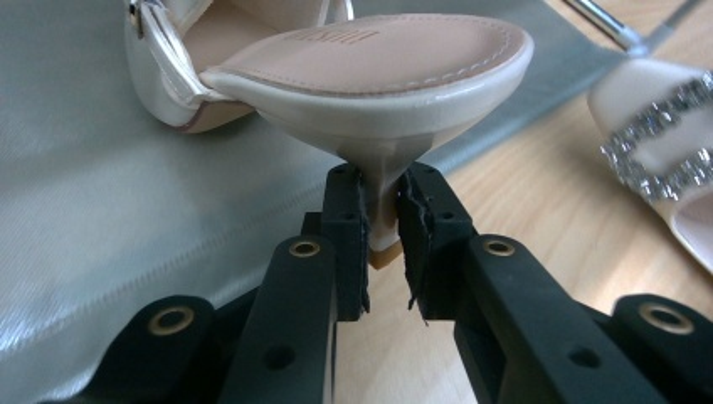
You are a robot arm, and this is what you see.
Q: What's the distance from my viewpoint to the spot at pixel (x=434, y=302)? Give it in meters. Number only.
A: 0.087
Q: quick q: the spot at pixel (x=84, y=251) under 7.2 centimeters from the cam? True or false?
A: false
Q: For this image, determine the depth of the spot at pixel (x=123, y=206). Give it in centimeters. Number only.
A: 15.1
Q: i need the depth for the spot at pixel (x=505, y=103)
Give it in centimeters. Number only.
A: 22.3
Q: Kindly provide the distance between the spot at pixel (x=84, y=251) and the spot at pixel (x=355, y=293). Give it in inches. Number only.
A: 4.6
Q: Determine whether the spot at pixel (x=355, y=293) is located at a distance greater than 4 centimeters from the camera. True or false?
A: true
